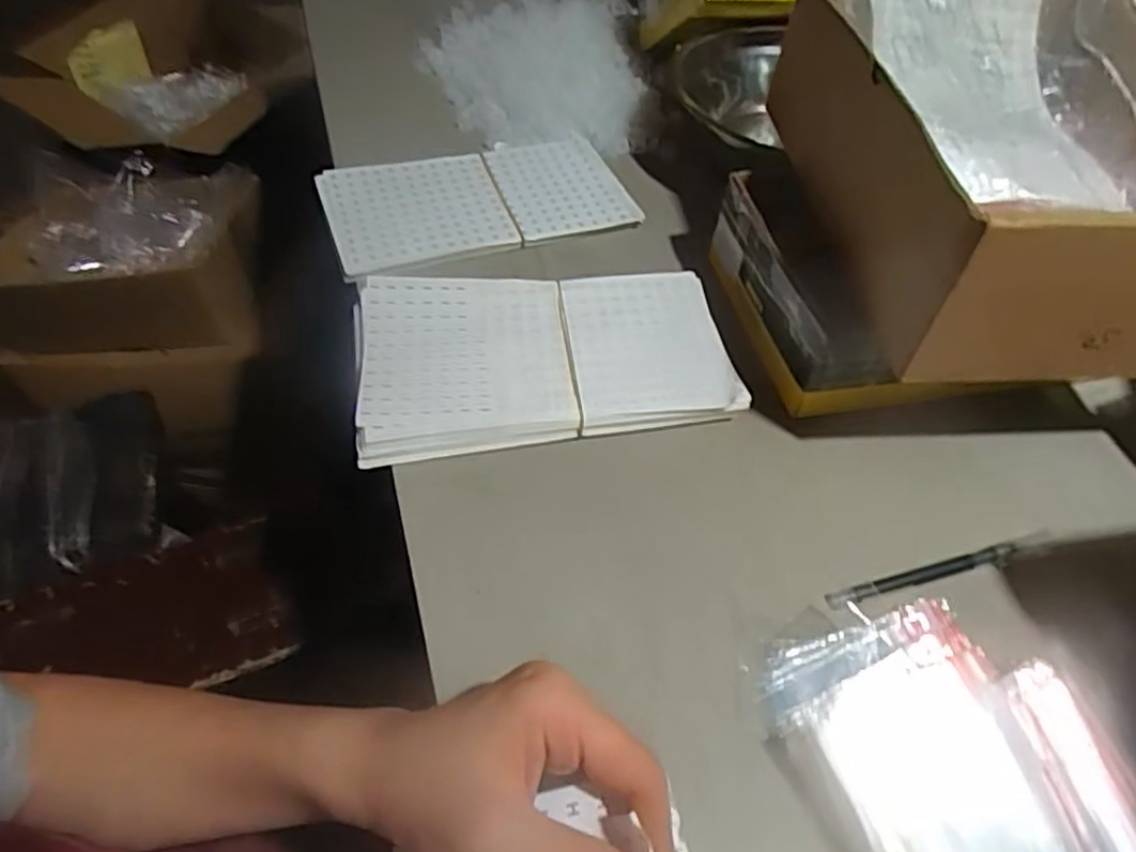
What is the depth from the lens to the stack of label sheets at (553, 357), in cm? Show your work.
Edges: (359, 377), (717, 326)
Actual size across the view ≈ 23.7 cm
Apparent size = √((717 - 359)² + (377 - 326)²) = 362 px
Focal length ≈ 740 px
Depth = focal length × actual size / apparent size = 740 × 23.7 / 362 = 48.4 cm
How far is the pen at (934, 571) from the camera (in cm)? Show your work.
Edges: (827, 604), (1045, 537)
Actual size across the view ≈ 12.5 cm
Apparent size = √((1045 - 827)² + (604 - 537)²) = 228 px
Depth = focal length × actual size / apparent size = 740 × 12.5 / 228 = 40.6 cm
